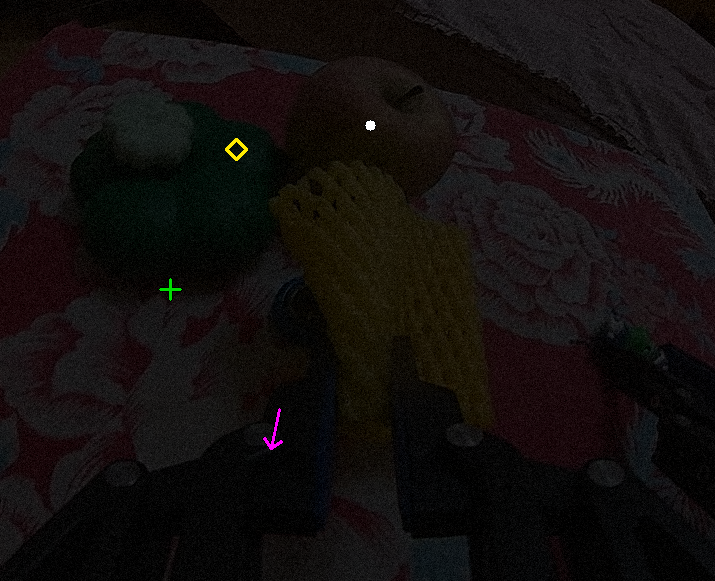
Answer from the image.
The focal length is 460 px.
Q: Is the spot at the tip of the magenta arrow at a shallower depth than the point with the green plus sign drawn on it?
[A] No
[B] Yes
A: [B] Yes
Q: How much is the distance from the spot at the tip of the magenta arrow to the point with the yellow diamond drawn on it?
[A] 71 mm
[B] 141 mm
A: [B] 141 mm
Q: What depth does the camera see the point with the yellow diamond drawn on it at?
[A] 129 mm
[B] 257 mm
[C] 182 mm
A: [C] 182 mm
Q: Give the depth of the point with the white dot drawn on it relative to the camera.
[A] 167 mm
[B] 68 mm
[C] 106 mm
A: [A] 167 mm
